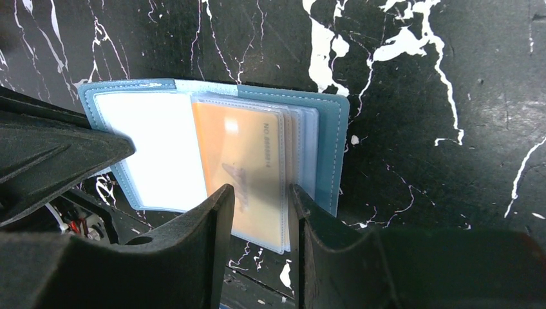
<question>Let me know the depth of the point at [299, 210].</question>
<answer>About 10.2 centimetres</answer>
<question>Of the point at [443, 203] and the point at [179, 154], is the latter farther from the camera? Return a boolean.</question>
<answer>True</answer>
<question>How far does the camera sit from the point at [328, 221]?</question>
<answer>About 9.1 centimetres</answer>
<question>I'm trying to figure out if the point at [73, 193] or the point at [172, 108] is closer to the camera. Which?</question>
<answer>The point at [172, 108]</answer>
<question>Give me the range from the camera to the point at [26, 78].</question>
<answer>About 24.6 centimetres</answer>
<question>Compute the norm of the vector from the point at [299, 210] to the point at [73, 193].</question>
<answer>About 33.3 centimetres</answer>
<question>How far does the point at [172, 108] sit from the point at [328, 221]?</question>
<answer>About 11.6 centimetres</answer>
